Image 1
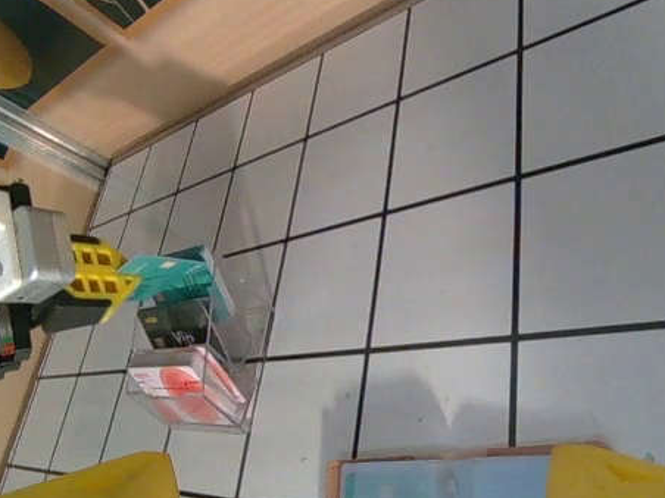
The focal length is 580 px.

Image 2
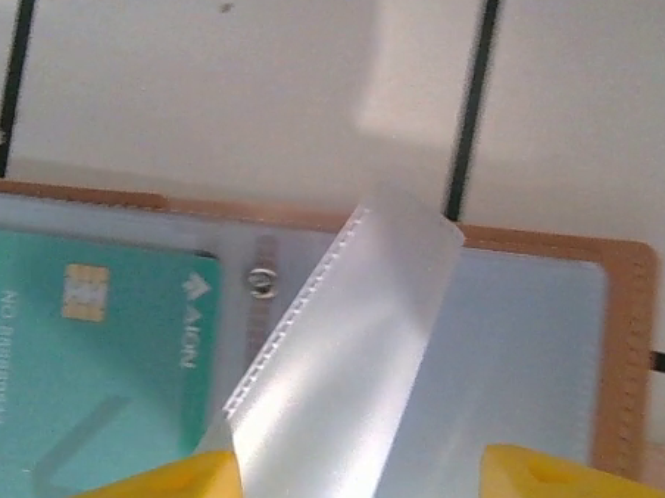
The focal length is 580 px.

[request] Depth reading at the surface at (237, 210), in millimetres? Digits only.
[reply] 125
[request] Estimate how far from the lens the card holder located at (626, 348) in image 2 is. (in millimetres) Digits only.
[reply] 115
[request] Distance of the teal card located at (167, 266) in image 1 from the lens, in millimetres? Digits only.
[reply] 434
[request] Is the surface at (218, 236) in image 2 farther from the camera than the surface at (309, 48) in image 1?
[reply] No
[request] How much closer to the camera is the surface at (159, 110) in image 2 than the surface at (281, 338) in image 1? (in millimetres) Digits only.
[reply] 301
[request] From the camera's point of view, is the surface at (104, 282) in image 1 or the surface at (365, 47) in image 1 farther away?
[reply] surface at (365, 47) in image 1
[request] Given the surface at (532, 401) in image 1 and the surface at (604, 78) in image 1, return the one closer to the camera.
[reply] surface at (532, 401) in image 1
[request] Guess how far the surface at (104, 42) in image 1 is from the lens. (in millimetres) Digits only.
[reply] 653
